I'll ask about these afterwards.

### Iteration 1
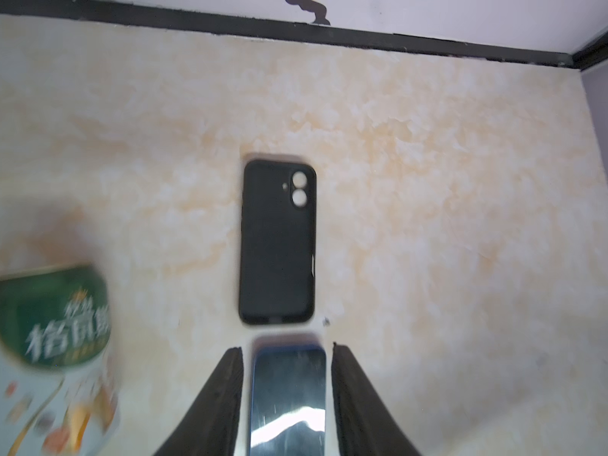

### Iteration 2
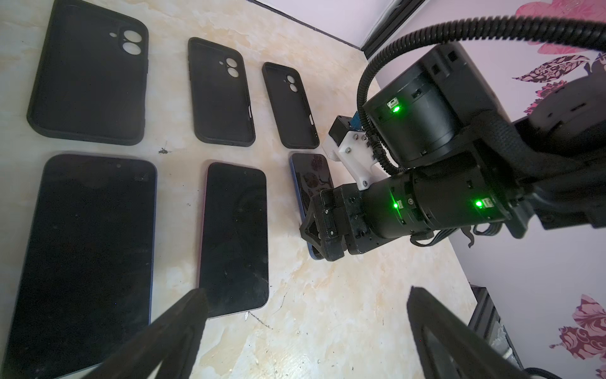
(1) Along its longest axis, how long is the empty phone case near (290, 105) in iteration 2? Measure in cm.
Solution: About 15.5cm, I think.
